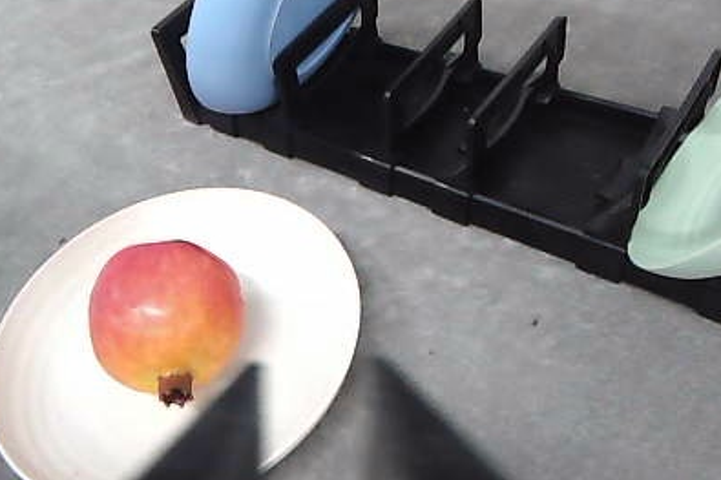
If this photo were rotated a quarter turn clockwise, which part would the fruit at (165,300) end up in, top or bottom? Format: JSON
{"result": "top"}

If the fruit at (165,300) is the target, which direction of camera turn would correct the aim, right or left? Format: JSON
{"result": "left"}

